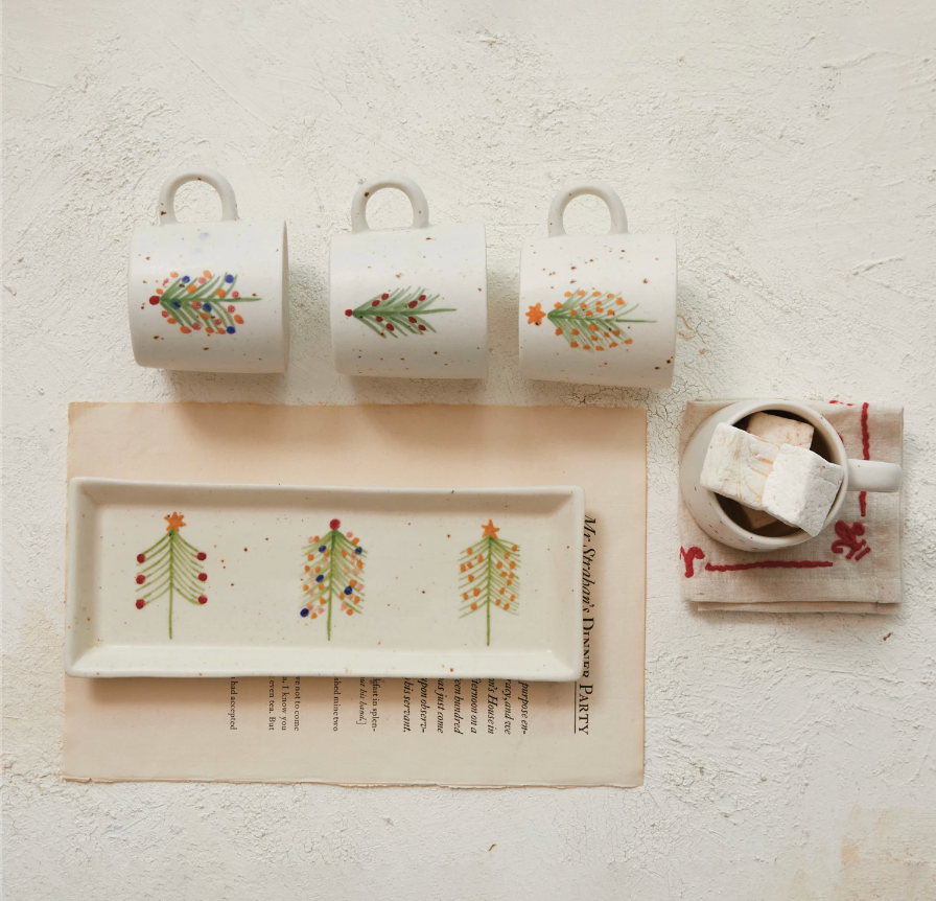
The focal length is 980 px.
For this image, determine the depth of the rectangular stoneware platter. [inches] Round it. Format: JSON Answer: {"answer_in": 24}
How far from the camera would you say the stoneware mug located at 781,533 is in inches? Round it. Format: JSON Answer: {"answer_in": 23}
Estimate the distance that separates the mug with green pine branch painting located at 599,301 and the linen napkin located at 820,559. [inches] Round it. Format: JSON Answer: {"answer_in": 8}
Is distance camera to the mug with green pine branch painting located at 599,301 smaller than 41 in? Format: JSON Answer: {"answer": true}
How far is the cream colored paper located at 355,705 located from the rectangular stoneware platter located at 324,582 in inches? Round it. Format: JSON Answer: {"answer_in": 3}
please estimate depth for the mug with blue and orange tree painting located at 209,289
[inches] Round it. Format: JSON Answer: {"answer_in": 22}
